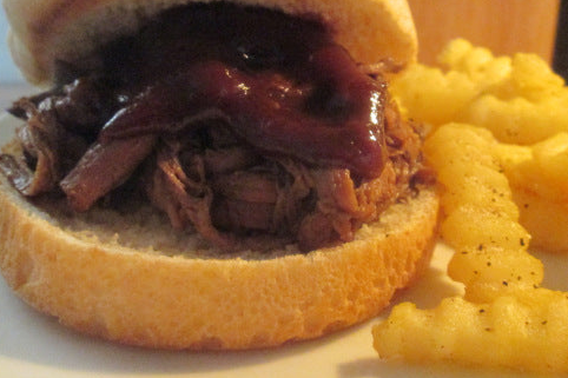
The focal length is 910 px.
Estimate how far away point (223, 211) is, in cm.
21.5
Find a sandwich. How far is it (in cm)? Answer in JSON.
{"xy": [206, 119], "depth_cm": 21.6}
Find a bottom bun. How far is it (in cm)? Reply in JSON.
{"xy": [196, 279], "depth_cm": 19.7}
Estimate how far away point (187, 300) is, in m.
0.197
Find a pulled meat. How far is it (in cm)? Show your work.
Position in the image: (224, 131)
Edges: (12, 110), (418, 145)
Span in pixels = √((418 − 12)² + (145 − 110)²) = 408 px
Real span ≈ 9.8 cm
Distance = focal length × real span / span in pixels = 910 × 9.8 / 408 = 21.9 cm
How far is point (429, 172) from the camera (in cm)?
24.7
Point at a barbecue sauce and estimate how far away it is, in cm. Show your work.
Position in the image: (249, 85)
Edges: (103, 52), (381, 113)
Span in pixels = √((381 − 103)² + (113 − 52)²) = 285 px
Real span ≈ 6.9 cm
Distance = focal length × real span / span in pixels = 910 × 6.9 / 285 = 22.0 cm
